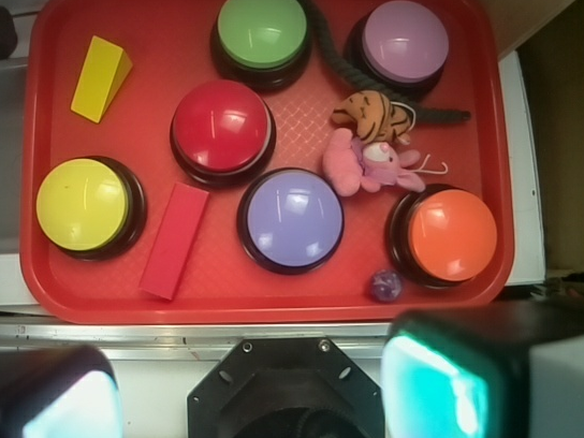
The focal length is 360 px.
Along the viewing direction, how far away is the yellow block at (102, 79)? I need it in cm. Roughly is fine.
Its depth is about 29 centimeters.
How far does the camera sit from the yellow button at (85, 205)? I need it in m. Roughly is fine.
It's roughly 0.27 meters from the lens.
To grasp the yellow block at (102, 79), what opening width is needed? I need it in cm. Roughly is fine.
I'd estimate 3 centimeters.
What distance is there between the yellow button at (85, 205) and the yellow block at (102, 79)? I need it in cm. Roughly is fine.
The distance is about 11 centimeters.
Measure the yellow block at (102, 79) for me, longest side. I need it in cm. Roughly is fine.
Approximately 7 centimeters.
